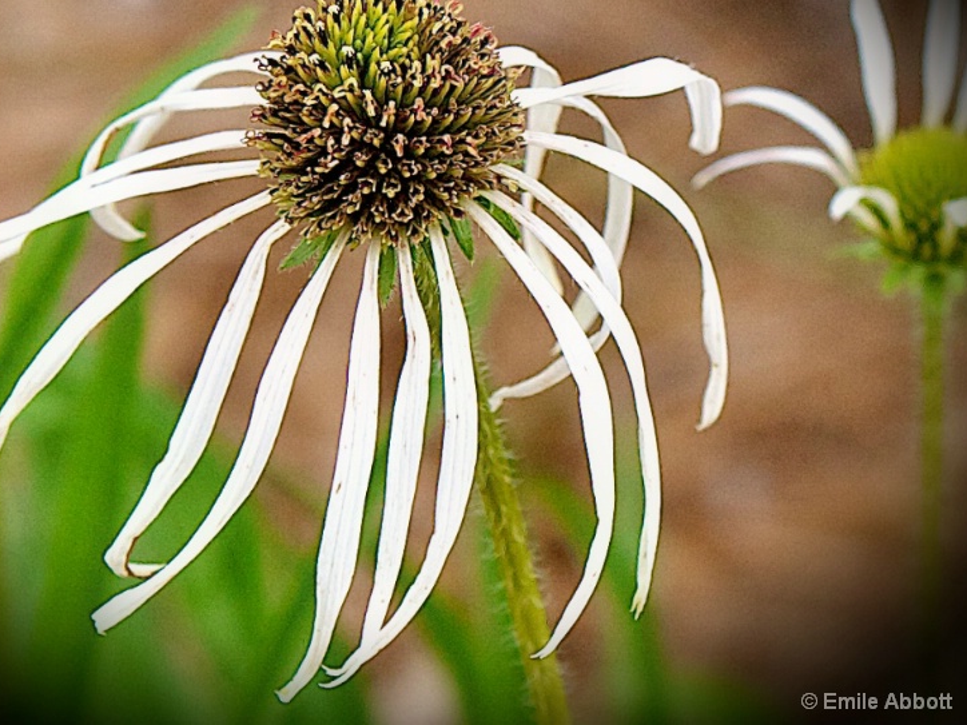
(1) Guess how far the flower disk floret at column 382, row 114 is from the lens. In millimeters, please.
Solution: 192 mm.
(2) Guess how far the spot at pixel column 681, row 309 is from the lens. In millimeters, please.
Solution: 403 mm.
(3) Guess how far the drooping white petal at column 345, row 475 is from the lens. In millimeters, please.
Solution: 174 mm.
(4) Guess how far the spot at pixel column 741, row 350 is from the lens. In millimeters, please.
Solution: 396 mm.
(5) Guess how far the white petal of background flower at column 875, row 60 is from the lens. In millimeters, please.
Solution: 270 mm.
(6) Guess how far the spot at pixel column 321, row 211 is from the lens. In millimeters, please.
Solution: 190 mm.
